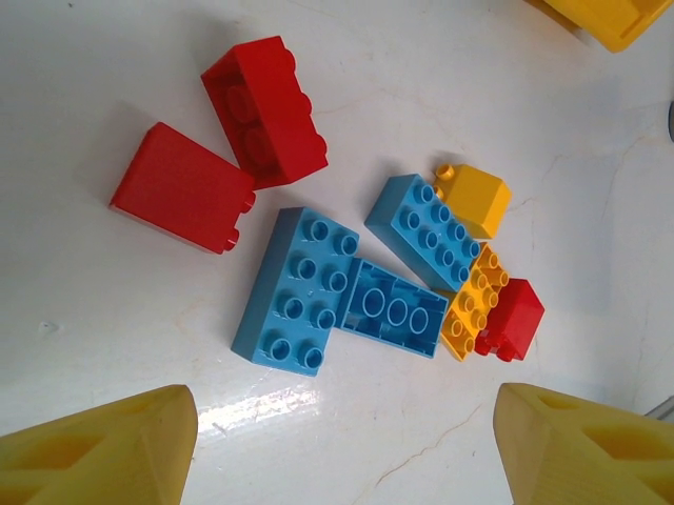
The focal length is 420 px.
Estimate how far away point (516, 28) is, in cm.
28.5
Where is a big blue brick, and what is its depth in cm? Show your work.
Location: (300, 289)
Opposite edges: (257, 277), (345, 308)
Size in the image = √((345 - 257)² + (308 - 277)²) = 93 px
True size ≈ 3.9 cm
Depth = focal length × true size / size in the image = 420 × 3.9 / 93 = 17.6 cm
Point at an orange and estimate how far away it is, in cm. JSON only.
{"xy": [474, 305], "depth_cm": 22.8}
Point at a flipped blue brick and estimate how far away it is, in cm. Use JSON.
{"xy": [395, 309], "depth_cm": 19.8}
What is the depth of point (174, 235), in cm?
14.0
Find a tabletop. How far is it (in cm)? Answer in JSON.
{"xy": [590, 138], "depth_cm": 36.1}
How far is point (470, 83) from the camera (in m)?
0.255
